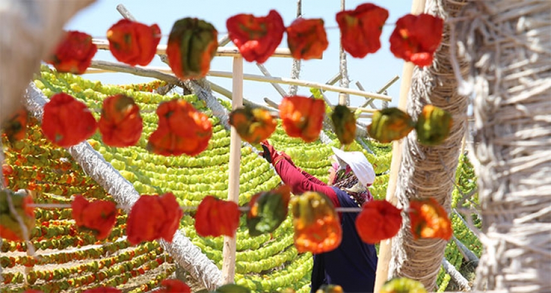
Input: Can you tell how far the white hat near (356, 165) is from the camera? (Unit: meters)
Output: About 4.938 m.
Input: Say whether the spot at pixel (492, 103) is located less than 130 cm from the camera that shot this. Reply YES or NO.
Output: NO
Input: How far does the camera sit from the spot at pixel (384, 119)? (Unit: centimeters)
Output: Looks like 346.9 cm.
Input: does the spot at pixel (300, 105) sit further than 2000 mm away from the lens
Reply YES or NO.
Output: YES
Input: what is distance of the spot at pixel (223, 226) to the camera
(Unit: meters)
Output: It's roughly 3.597 m from the lens.
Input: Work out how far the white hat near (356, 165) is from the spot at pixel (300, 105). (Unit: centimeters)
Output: Estimated: 146.0 cm.
